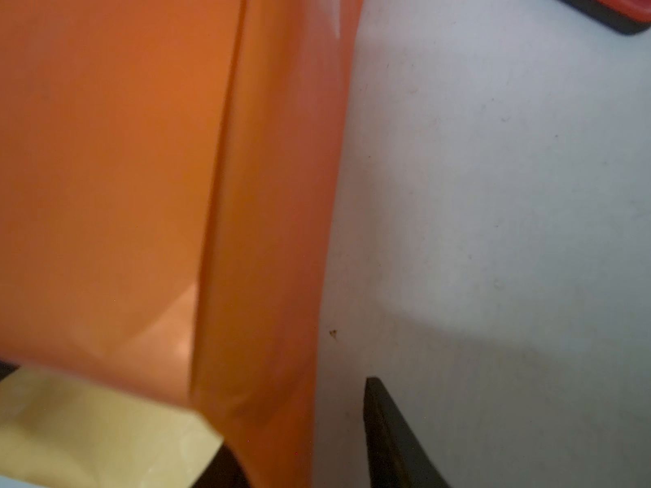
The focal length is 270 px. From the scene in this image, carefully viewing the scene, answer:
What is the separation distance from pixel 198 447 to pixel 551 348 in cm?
13.6

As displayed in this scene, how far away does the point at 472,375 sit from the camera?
98 millimetres

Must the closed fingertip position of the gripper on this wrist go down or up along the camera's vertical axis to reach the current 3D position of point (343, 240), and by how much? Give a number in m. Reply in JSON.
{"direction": "up", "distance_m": 0.050}

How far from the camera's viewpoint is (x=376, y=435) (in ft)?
0.229

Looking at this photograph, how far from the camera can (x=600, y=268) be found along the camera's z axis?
9.7cm

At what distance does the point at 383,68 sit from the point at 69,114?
0.122m

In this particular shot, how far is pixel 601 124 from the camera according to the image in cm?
10.6

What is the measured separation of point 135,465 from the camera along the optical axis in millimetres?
113

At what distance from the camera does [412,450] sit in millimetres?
63

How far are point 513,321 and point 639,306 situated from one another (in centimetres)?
3.9

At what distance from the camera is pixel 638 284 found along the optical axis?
0.309 ft

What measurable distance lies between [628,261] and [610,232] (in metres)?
0.010

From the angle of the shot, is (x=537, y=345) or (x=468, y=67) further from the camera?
(x=468, y=67)

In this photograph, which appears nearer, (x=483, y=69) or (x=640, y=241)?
(x=640, y=241)

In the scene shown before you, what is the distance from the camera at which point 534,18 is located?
0.393 ft

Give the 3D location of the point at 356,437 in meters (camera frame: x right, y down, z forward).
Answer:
(0.011, 0.066, 0.101)

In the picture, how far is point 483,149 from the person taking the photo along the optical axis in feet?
0.369

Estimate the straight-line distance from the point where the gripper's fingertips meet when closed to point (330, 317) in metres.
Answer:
0.026

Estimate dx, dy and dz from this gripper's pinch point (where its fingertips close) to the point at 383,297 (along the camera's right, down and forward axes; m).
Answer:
(0.026, -0.029, 0.013)

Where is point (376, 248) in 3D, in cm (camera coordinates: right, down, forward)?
(2.1, 0.2, 11.2)

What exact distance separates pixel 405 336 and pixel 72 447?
0.150 m

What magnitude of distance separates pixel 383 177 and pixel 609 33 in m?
0.107

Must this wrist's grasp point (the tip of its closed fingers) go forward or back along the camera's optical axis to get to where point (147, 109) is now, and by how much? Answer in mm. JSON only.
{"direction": "back", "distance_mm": 47}

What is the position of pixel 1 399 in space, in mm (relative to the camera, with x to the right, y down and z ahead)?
(-154, 69, 128)
